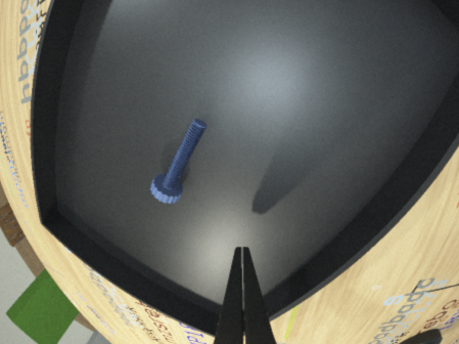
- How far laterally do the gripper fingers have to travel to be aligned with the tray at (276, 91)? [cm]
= right: 1.7
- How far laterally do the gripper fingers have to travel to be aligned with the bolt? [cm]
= left: 4.1
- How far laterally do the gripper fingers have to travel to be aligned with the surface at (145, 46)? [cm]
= left: 5.3
